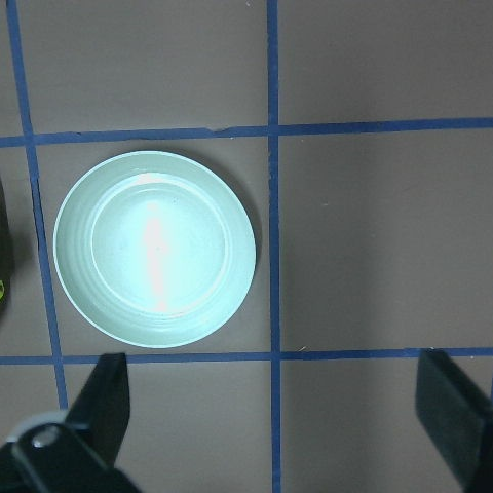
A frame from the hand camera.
Input: Left of the end effector or right of it, where's the plate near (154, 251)?
Output: left
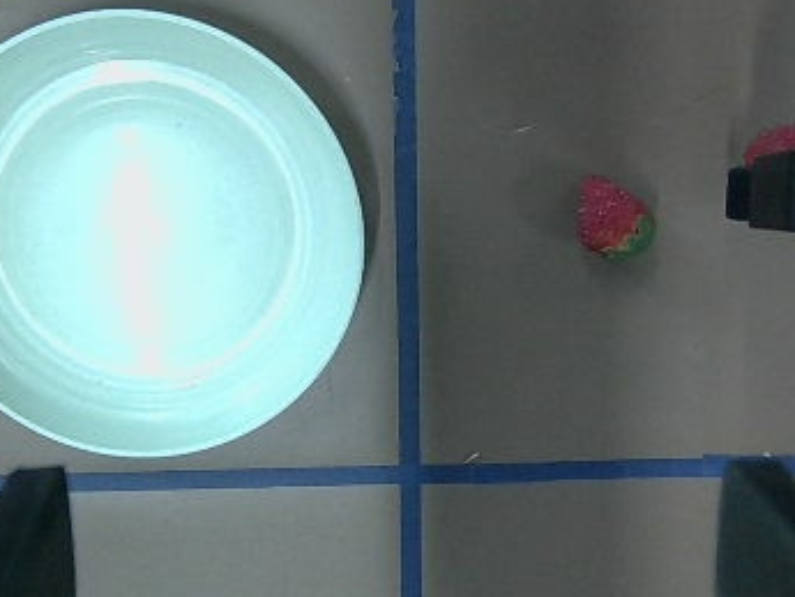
Input: Left of the end effector or right of it, where's the strawberry near (616, 227)?
Output: right
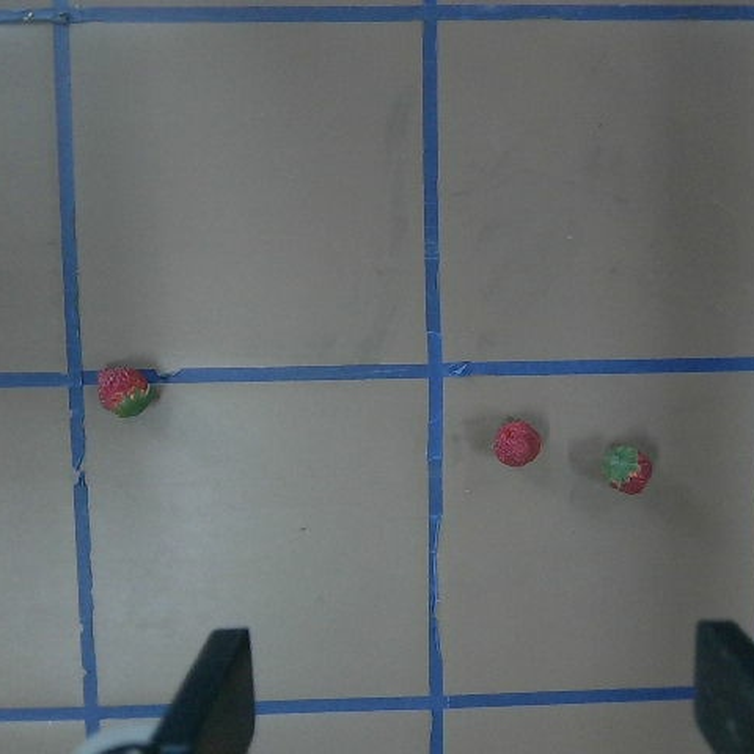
Input: Left of the end effector or right of it, where's the strawberry near (126, 393)?
Output: left
